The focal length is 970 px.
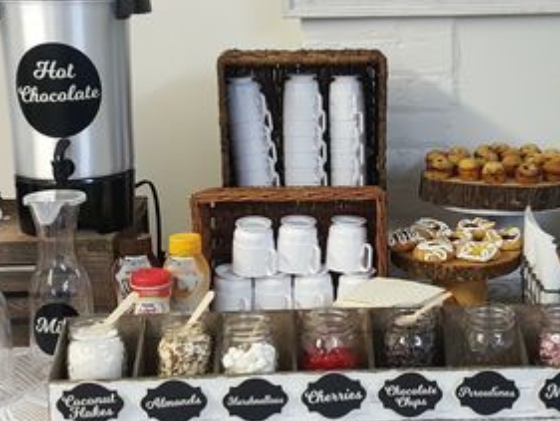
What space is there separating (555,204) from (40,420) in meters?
0.80

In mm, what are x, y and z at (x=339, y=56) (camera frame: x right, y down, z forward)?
(93, -238, 1488)

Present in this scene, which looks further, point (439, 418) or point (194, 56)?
point (194, 56)

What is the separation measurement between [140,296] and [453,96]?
748mm

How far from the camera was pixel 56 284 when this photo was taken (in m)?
1.29

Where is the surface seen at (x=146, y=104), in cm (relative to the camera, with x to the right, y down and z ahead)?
(-24, -20, 181)

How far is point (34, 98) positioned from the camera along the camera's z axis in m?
1.32

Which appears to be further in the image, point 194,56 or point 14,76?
point 194,56

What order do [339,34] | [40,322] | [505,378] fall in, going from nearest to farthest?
[505,378] → [40,322] → [339,34]

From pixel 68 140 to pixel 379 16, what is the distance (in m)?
0.61

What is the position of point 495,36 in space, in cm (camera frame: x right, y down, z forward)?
(39, -31, 169)

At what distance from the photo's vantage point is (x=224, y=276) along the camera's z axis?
4.52 ft

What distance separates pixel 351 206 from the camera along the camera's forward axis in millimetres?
1437

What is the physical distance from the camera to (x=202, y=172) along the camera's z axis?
1.84 metres

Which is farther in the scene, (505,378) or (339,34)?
(339,34)

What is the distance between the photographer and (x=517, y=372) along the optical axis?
1.08m

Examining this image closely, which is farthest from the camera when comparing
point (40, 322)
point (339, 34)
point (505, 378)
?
point (339, 34)

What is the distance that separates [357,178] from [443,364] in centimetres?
43

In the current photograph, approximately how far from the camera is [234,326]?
47.4 inches

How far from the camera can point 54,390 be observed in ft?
3.64

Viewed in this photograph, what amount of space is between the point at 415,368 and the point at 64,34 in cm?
63

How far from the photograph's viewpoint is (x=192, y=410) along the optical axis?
1107 mm

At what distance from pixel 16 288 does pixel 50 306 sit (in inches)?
3.8
